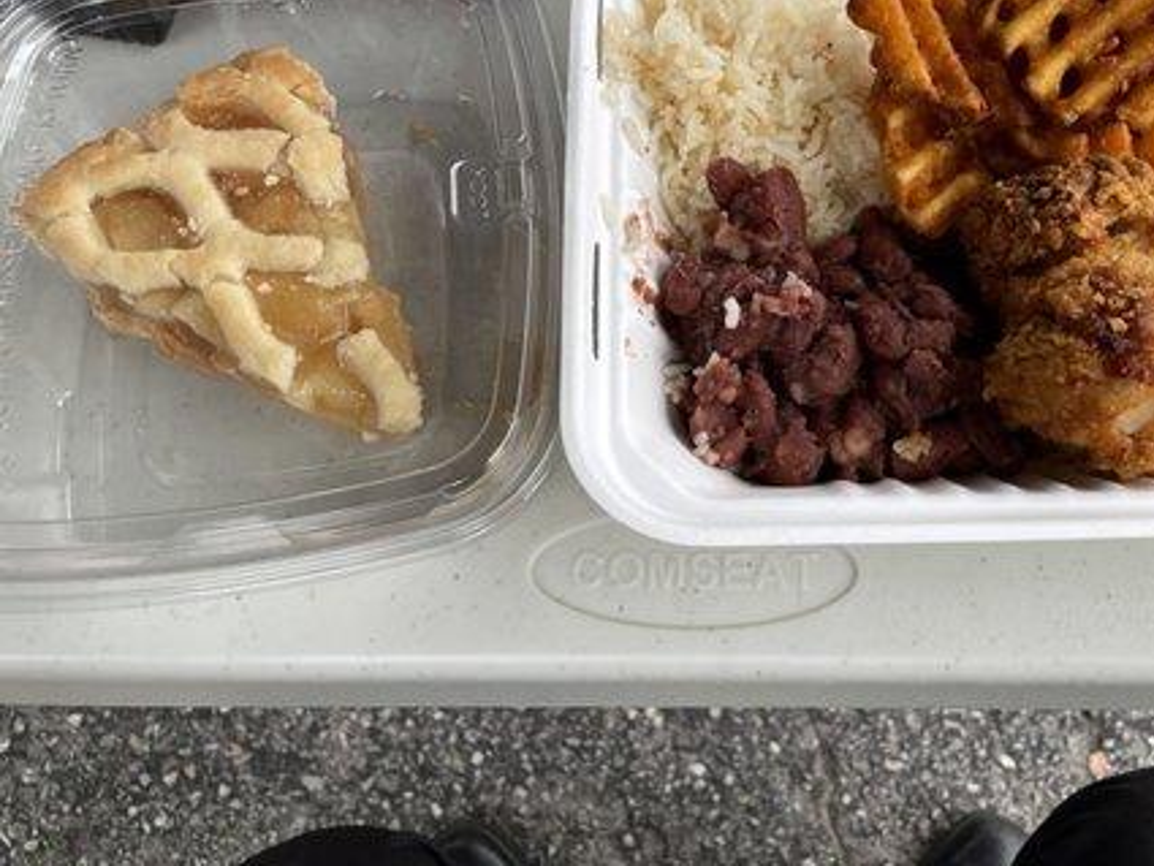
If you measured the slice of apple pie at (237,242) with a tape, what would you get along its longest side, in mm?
The maximum extent of the slice of apple pie at (237,242) is roughly 109 millimetres.
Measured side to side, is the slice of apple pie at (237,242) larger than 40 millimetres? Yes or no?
Yes.
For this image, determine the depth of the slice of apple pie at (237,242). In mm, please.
The z-distance from the camera to the slice of apple pie at (237,242) is 526 millimetres.
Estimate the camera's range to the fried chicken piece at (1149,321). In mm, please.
From the lens, the fried chicken piece at (1149,321) is about 492 millimetres away.
